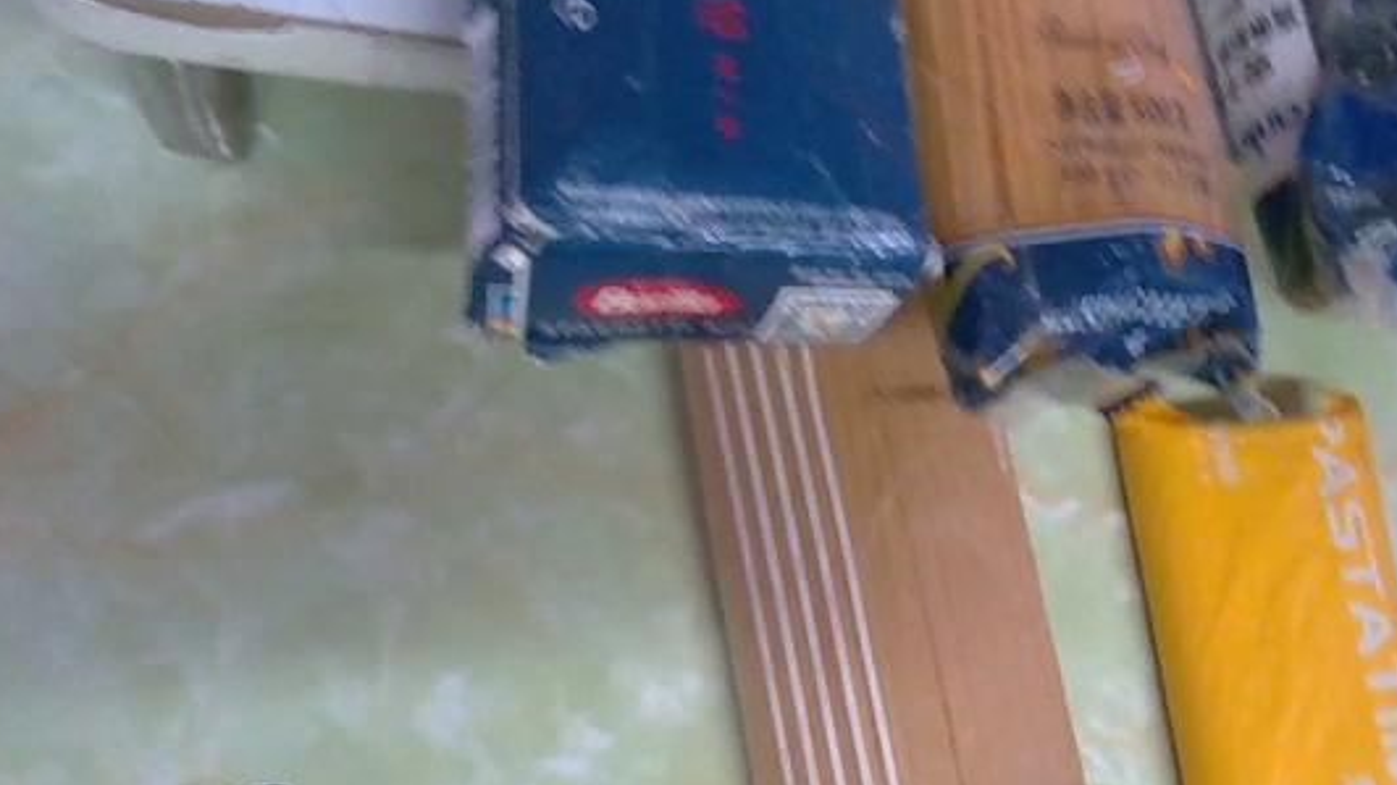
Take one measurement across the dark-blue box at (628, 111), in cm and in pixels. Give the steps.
Actual size ≈ 7.2 cm
Opposite edges: (471, 111), (909, 111)
Size in the image = 909 − 471 = 438 px
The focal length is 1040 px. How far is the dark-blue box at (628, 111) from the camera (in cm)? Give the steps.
Distance = focal length × actual size ÷ size in the image = 1040 × 7.2 ÷ 438 = 17.1 cm
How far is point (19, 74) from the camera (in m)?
0.22
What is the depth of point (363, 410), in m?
0.23
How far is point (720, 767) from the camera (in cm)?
23.7
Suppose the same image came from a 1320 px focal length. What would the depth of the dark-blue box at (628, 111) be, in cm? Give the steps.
Distance = focal length × actual size ÷ size in the image = 1320 × 7.2 ÷ 438 = 21.7 cm
